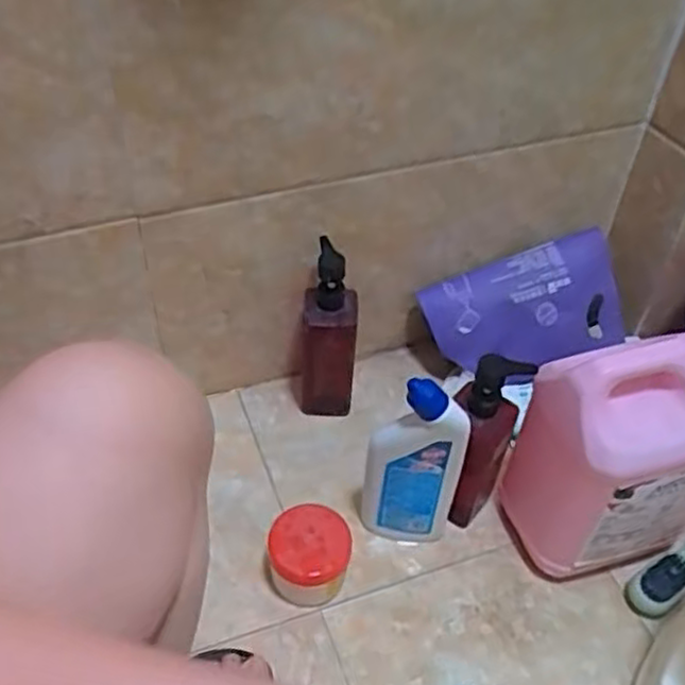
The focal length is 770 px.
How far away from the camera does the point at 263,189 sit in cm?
62.2

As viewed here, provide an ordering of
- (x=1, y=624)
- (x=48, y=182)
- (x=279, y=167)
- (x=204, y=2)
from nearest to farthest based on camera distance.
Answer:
(x=1, y=624) → (x=204, y=2) → (x=48, y=182) → (x=279, y=167)

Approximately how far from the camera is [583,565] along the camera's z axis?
27.10 inches

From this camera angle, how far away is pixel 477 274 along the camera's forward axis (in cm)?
77.5

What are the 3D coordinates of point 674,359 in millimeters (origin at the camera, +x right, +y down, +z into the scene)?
(247, 13, 575)

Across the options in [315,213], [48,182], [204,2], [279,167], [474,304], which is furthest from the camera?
[474,304]

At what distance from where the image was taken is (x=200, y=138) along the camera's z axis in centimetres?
55.0

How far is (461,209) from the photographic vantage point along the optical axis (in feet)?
2.40

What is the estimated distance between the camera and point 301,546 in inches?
25.93

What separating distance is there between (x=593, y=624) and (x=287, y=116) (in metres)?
0.51

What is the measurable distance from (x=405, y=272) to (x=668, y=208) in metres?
0.26

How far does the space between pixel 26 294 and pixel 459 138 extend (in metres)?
0.39

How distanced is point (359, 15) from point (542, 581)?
20.19 inches

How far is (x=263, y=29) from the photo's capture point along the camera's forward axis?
0.50 metres

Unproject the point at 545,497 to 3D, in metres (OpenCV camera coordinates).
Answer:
(0.179, 0.137, 0.683)

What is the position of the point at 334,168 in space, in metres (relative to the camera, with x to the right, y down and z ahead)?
(-0.007, -0.145, 0.636)

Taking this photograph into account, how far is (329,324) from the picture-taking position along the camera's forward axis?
70.2 cm

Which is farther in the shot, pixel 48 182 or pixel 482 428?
pixel 482 428

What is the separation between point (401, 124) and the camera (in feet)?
2.08

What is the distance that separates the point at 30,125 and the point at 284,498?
42.0cm

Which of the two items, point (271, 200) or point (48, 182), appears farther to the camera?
point (271, 200)

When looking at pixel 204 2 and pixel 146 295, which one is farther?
pixel 146 295

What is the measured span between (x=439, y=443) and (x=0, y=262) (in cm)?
37.0
